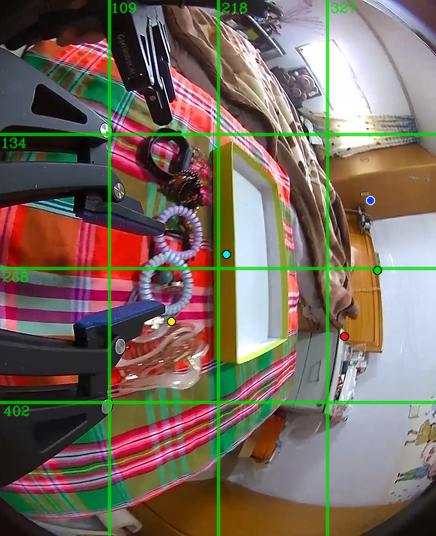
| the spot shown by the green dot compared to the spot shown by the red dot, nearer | the spot shown by the red dot |
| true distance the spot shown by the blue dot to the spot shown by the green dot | 829 mm |
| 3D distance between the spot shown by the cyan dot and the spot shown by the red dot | 899 mm |
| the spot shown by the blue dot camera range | 1559 mm |
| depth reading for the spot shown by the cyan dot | 225 mm |
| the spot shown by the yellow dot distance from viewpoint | 178 mm |
